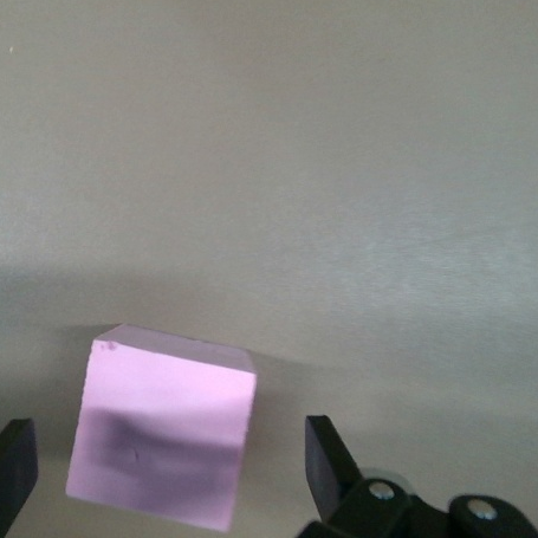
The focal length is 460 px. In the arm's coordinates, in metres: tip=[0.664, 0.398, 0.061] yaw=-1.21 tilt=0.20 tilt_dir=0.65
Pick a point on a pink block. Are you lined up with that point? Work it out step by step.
Pink block: at (167, 402)
Spot straight below the gripper: (174, 416)
Gap right in the picture ≈ -0.002 m
Gap up in the picture ≈ 0.005 m
Picture right, in the arm's axes = (cos(yaw), sin(yaw)) = (cos(-1.21), sin(-1.21)) = (0.353, -0.936)
Picture up, in the arm's axes = (-sin(yaw), cos(yaw)) = (0.936, 0.353)
Move = gap right × picture right + gap up × picture up = -0.002 × (0.353, -0.936) + 0.005 × (0.936, 0.353) = (0.004, 0.004) m
Target = tip + move = (0.664, 0.398) + (0.004, 0.004) = (0.668, 0.402) m
Length of the move = √(0.004² + 0.004²) = 0.006 m
Lined up (within 0.02 m)? 0.006 < 0.02, so yes
